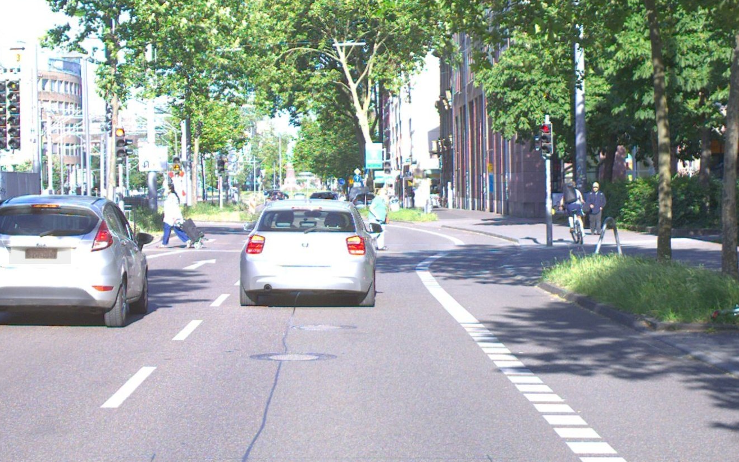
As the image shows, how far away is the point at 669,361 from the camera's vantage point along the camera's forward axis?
59.3 feet

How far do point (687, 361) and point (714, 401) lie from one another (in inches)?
141

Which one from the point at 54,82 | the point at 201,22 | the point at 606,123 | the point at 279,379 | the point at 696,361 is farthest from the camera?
the point at 606,123

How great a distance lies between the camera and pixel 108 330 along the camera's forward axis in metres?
21.2

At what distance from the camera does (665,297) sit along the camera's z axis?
22748mm

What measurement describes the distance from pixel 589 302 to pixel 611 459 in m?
15.9

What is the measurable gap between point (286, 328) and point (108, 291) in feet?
7.72

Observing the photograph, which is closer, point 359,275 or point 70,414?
point 70,414

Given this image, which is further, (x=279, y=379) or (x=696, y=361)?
(x=696, y=361)

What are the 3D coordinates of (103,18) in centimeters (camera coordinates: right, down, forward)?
(-785, -619, 5651)

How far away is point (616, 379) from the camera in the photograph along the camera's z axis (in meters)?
16.2

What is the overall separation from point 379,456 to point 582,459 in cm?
119

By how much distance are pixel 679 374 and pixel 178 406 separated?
5.07 metres

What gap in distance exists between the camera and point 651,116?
2351 inches

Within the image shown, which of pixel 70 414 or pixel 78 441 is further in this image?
pixel 70 414

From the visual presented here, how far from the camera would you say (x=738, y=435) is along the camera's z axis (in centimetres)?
1245

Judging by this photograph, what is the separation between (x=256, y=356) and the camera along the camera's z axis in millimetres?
18168

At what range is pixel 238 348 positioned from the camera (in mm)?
19062

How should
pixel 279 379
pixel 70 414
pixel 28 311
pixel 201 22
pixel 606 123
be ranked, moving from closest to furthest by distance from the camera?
pixel 70 414 < pixel 279 379 < pixel 28 311 < pixel 201 22 < pixel 606 123

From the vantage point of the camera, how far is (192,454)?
11406 millimetres

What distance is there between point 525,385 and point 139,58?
132 ft

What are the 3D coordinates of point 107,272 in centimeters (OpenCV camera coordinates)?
(-276, 44, 2026)

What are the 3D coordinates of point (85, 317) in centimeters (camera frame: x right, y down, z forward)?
(-311, 94, 2101)
